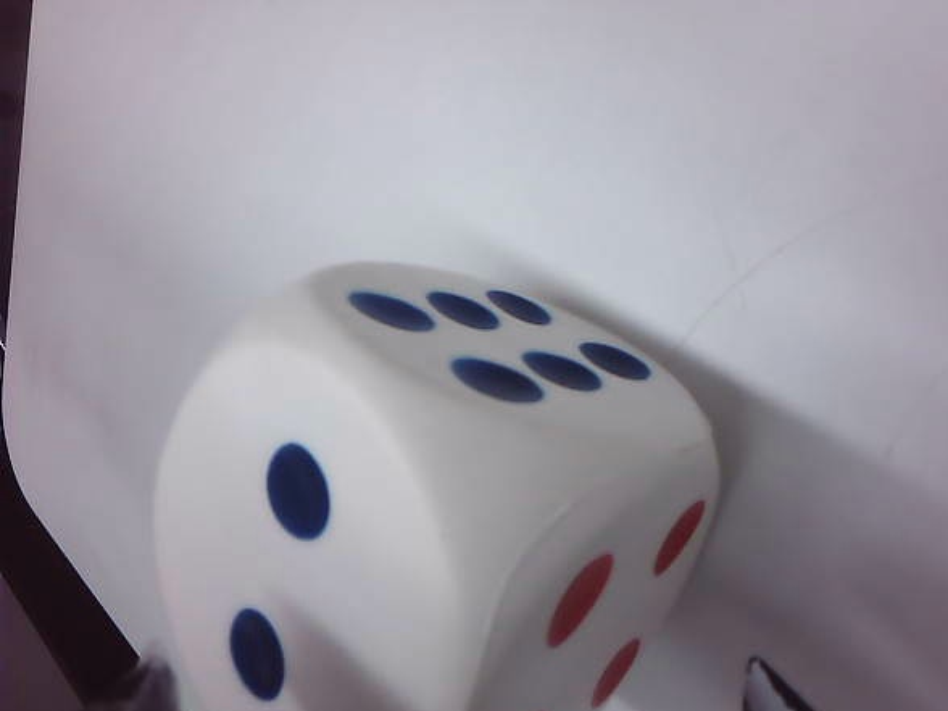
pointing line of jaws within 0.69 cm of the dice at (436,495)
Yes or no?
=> No
